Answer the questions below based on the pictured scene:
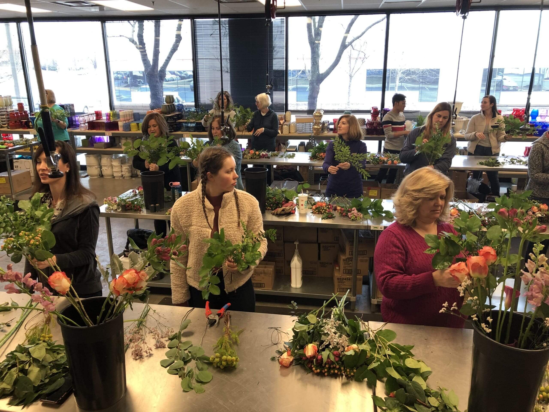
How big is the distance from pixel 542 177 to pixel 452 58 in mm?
4766

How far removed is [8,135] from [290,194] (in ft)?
24.4

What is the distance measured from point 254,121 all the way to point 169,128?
232 cm

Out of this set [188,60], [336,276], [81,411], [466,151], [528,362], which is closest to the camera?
[528,362]

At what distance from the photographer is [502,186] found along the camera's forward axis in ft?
24.3

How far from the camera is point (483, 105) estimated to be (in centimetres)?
567

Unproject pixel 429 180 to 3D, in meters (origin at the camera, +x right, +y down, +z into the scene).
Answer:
(0.72, -0.12, 2.00)

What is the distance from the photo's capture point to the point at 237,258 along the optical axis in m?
1.62

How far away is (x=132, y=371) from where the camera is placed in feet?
4.97

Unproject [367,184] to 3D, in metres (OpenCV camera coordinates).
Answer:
(1.43, -0.34, 6.62)

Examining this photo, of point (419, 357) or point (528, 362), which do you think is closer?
point (528, 362)

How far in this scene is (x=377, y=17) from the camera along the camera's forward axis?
7.57 metres

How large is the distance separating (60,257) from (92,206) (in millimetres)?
323

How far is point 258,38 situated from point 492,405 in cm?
779

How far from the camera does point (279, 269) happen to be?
4.00 m

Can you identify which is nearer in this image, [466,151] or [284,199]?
[284,199]

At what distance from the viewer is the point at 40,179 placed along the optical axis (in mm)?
2449

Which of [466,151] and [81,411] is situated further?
[466,151]

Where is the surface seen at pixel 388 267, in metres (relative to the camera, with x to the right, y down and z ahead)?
(0.51, 0.28, 1.93)

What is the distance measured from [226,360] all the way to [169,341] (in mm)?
281

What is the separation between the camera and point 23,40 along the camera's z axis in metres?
8.65

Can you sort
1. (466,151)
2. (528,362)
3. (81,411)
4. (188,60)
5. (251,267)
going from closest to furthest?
(528,362)
(81,411)
(251,267)
(466,151)
(188,60)

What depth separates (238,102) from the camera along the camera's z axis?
8.44m
